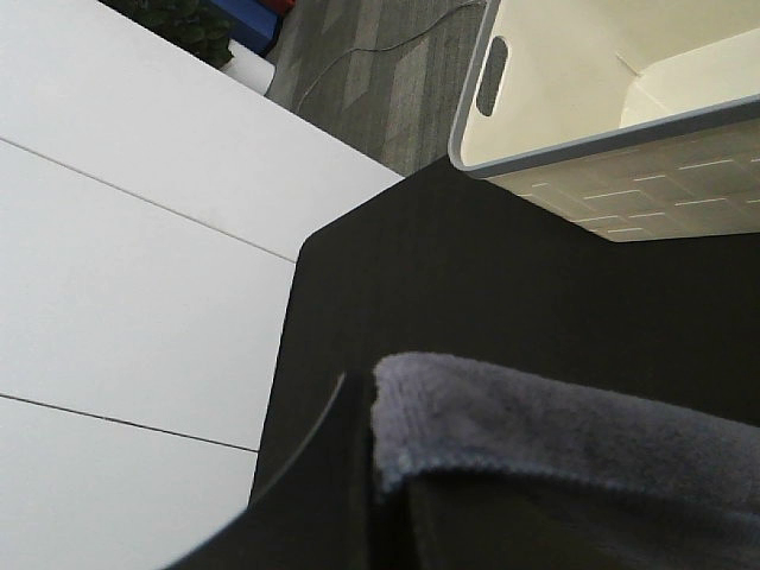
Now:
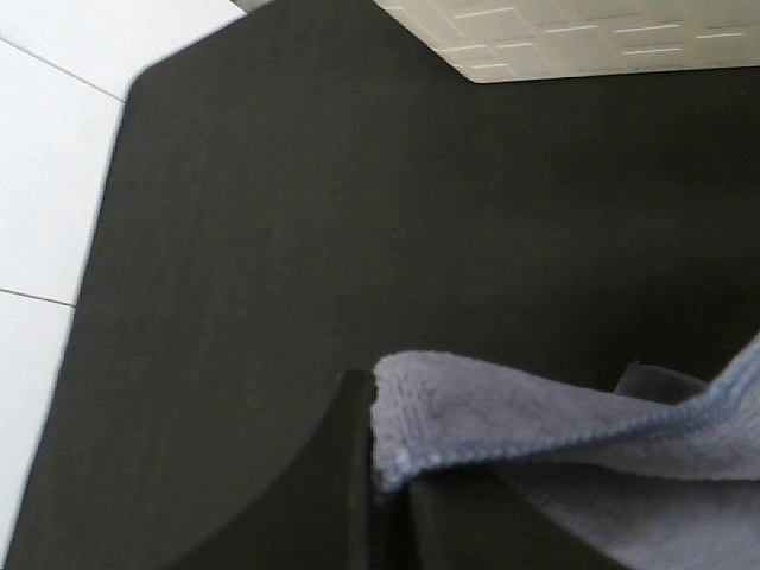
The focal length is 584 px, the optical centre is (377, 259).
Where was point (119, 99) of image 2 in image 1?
[293, 262]
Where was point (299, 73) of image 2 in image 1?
[446, 235]
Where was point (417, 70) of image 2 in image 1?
[555, 231]
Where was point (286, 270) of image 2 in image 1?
hidden
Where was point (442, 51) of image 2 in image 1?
[577, 221]
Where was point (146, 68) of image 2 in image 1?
[312, 234]
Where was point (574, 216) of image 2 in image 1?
[733, 377]
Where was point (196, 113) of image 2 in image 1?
[357, 272]
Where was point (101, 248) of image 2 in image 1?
[280, 395]
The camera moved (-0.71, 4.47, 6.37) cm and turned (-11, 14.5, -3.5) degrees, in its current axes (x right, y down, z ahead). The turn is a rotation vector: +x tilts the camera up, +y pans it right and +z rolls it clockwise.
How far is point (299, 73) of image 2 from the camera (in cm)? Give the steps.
Same point in image 1: (446, 235)
Lens distortion: small
With the camera's turn undone = (446, 235) rotated by (11, -14.5, 3.5) degrees = (302, 119)
Parallax in y = 119 - 73 = 46 px
Pixels from centre = 119 - 259 = -140 px
Depth = (focal length * move down - pixels from centre * move ahead) / parallax = (584 * 4.47 - (-140) * 6.37) / 46 = (2610.48 - (-891.8)) / 46 = 3502.28 / 46 = 76.1 cm
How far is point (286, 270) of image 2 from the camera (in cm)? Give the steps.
Same point in image 1: hidden, so can't triangulate
Depth ≈ 67.3 cm
